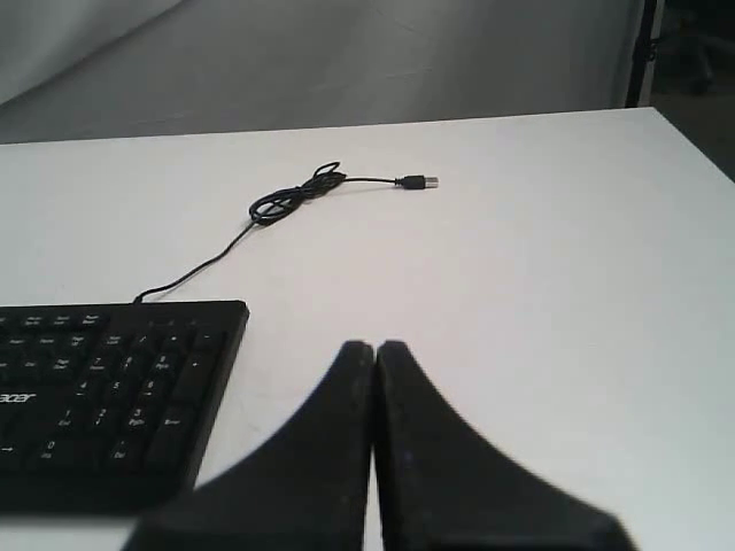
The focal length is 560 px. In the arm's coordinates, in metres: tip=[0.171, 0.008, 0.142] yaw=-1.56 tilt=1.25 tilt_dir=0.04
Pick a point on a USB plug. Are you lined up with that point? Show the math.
USB plug: at (416, 183)
Going straight down, the gripper lands: below the picture
Error right in the picture ≈ 0.034 m
Error up in the picture ≈ 0.358 m
Picture right, in the arm's axes = (cos(yaw), sin(yaw)) = (cos(-1.56), sin(-1.56)) = (0.011, -1.000)
Picture up, in the arm's axes = (-sin(yaw), cos(yaw)) = (1.000, 0.011)
Move = error right × picture right + error up × picture up = 0.034 × (0.011, -1.000) + 0.358 × (1.000, 0.011) = (0.358, -0.030) m
Goal = tip + move = (0.171, 0.008) + (0.358, -0.030) = (0.529, -0.022) m
Length of the move = √(0.358² + (-0.030)²) = 0.359 m
Lined up (within 0.02 m)? 0.359 ≥ 0.02, so no
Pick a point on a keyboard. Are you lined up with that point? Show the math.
Keyboard: at (109, 392)
Going straight down, the gripper lands: below the picture
Error right in the picture ≈ -0.144 m
Error up in the picture ≈ 0.115 m
Picture right, in the arm's axes = (cos(yaw), sin(yaw)) = (cos(-1.56), sin(-1.56)) = (0.011, -1.000)
Picture up, in the arm's axes = (-sin(yaw), cos(yaw)) = (1.000, 0.011)
Move = error right × picture right + error up × picture up = -0.144 × (0.011, -1.000) + 0.115 × (1.000, 0.011) = (0.113, 0.145) m
Goal = tip + move = (0.171, 0.008) + (0.113, 0.145) = (0.284, 0.153) m
Length of the move = √(0.113² + 0.145²) = 0.184 m
Lined up (within 0.02 m)? 0.184 ≥ 0.02, so no
